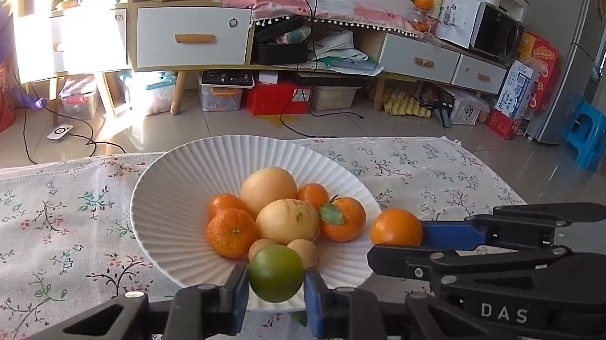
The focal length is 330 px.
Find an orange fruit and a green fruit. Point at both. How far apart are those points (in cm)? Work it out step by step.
Orange fruit: at (232, 233), depth ≈ 24.0 cm
Green fruit: at (276, 271), depth ≈ 14.2 cm
Difference across the image ≈ 3.2 cm
Depth difference = 24.0 - 14.2 = 9.8 cm
Straight-line distance = √(difference across the image² + depth difference²) = √(3.2² + 9.8²) = 10.3 cm
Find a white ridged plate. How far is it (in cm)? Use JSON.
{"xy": [172, 192], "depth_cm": 27.9}
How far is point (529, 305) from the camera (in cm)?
8.7
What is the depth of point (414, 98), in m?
1.492
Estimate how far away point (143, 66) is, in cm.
94.7
